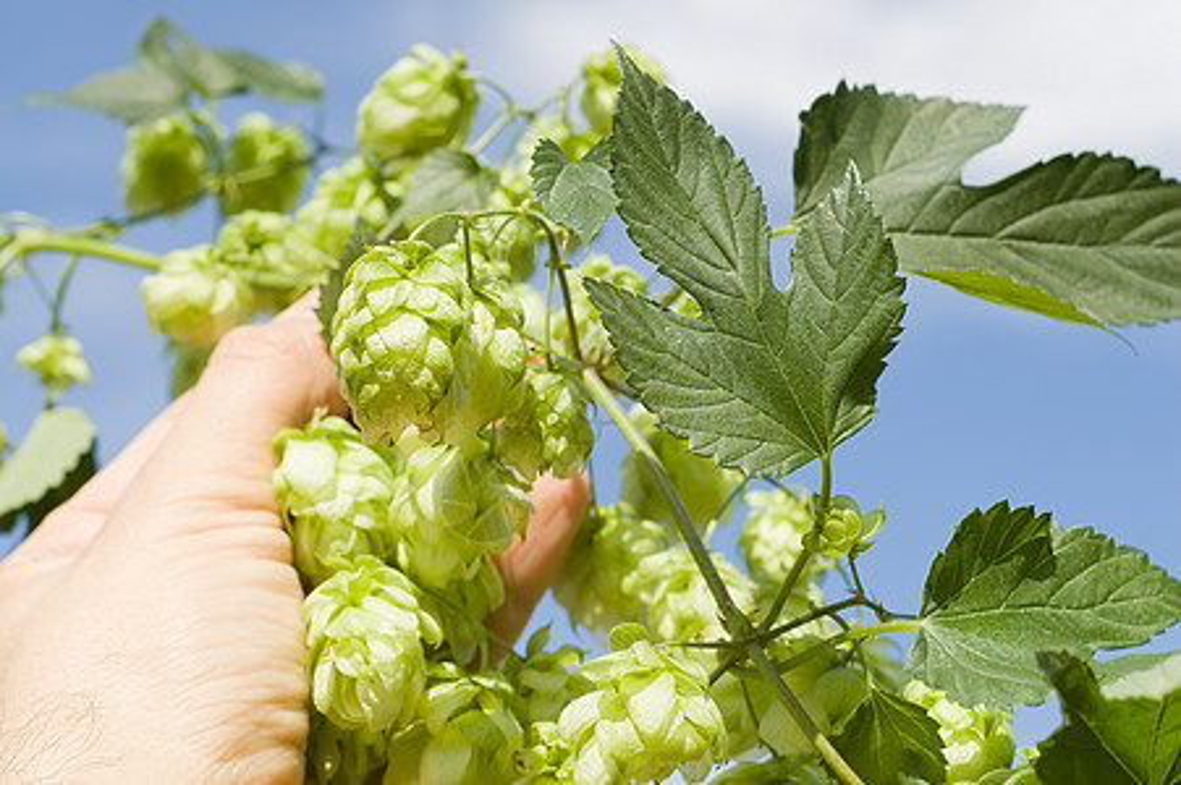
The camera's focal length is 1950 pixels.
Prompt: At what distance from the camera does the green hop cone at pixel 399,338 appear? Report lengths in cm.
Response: 36.1 cm.

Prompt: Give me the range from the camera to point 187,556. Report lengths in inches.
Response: 19.1 in.

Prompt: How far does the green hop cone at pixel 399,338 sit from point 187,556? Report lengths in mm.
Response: 148 mm.

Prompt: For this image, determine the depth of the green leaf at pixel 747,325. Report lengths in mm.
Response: 379 mm.

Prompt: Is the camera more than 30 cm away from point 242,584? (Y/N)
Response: Y.

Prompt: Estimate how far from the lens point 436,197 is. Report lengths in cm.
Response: 54.7 cm.

